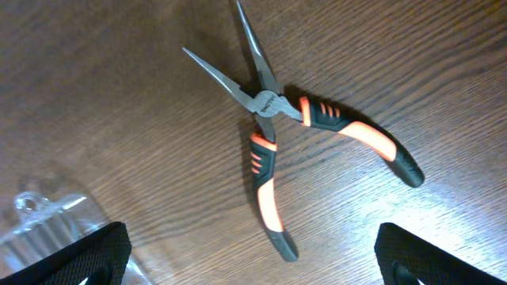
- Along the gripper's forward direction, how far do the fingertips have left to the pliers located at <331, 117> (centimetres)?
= 7.0
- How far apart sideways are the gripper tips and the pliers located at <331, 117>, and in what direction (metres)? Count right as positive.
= 0.046
